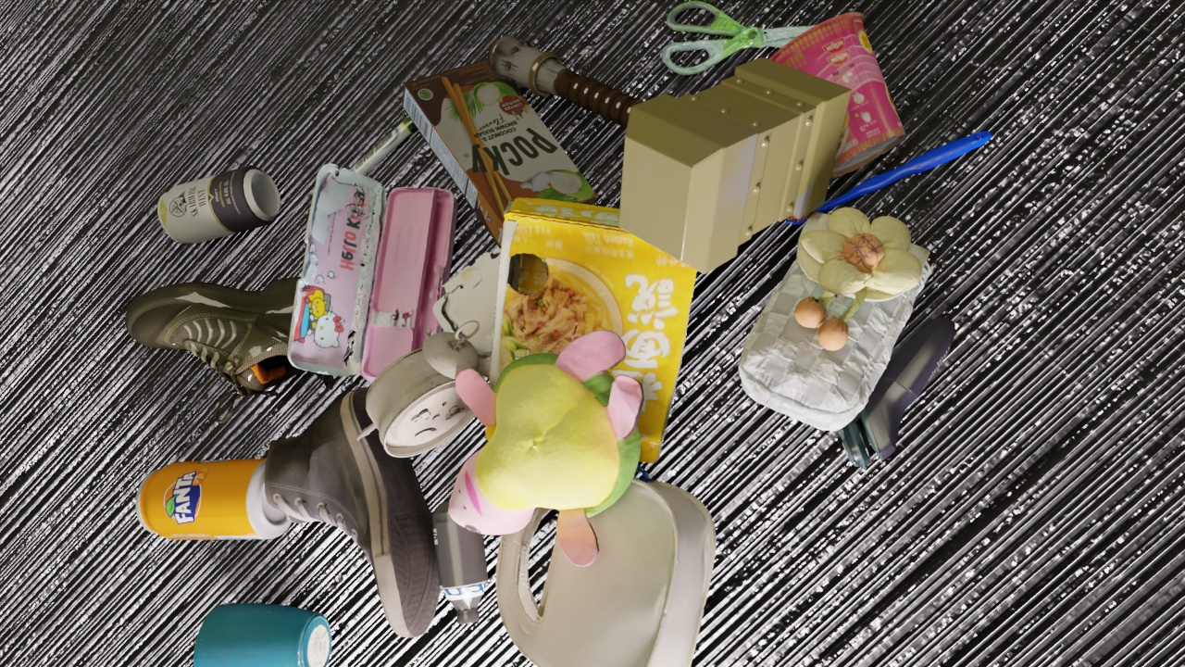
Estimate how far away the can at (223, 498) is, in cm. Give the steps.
Endpoints: (139, 521), (286, 515)
Actual span ≈ 14.8 cm
Apparent span = √((286 - 139)² + (521 - 515)²) = 147 px
Focal length ≈ 850 px
Depth = focal length · actual span / apparent span = 850 · 14.8 / 147 = 85.6 cm
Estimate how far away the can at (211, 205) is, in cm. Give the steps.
Endpoints: (159, 221), (278, 188)
Actual span ≈ 13.2 cm
Apparent span = √((278 - 159)² + (221 - 188)²) = 123 px
Depth = focal length · actual span / apparent span = 850 · 13.2 / 123 = 91.2 cm
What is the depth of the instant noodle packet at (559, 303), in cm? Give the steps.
Endpoints: (516, 200), (654, 460)
Actual span ≈ 25.5 cm
Apparent span = √((654 - 516)² + (460 - 200)²) = 294 px
Depth = focal length · actual span / apparent span = 850 · 25.5 / 294 = 73.7 cm
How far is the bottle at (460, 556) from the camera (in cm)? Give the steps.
Endpoints: (446, 501), (461, 624)
Actual span ≈ 11.4 cm
Apparent span = √((461 - 446)² + (624 - 501)²) = 124 px
Depth = focal length · actual span / apparent span = 850 · 11.4 / 124 = 78.1 cm
